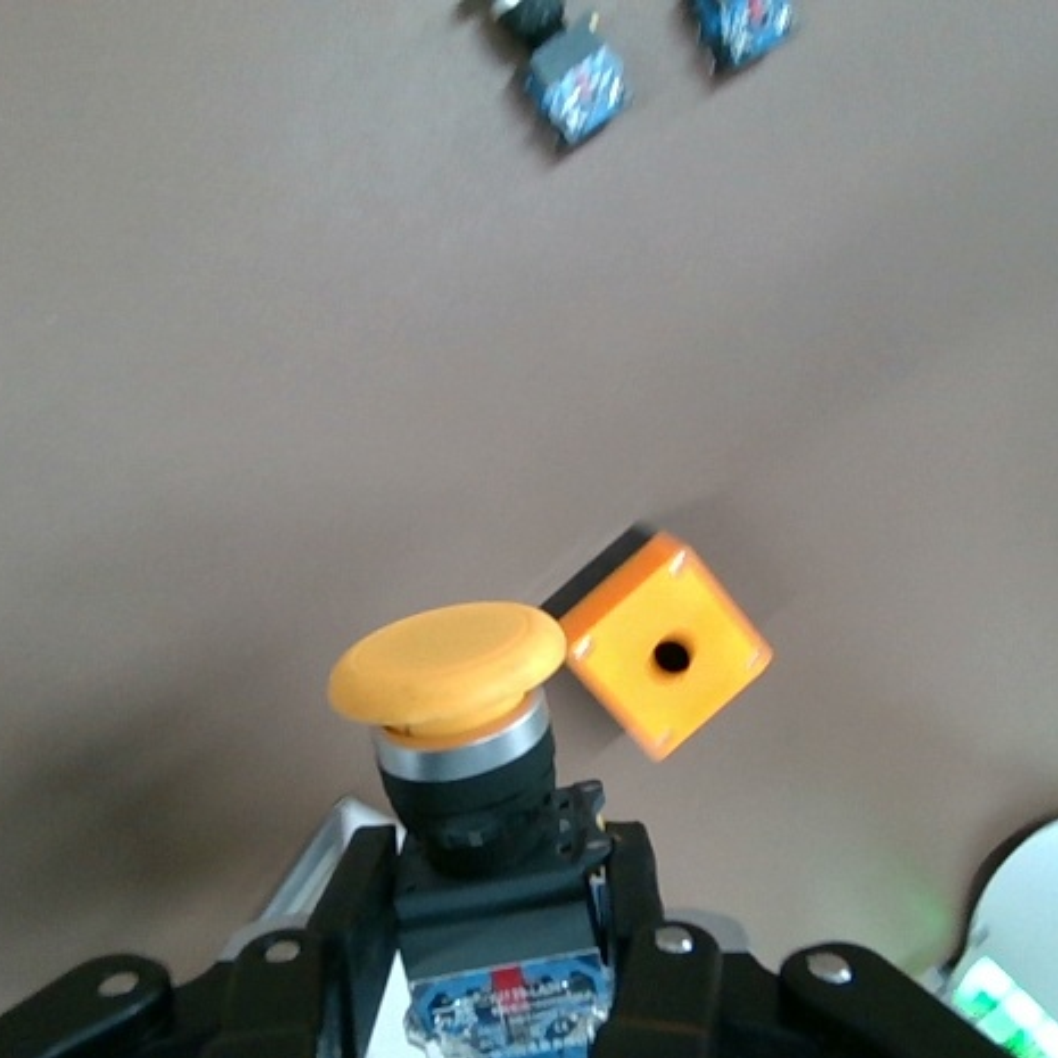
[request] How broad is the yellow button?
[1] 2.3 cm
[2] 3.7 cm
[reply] 2
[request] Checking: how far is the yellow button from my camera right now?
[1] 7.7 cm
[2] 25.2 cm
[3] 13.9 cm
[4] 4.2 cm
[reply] 3
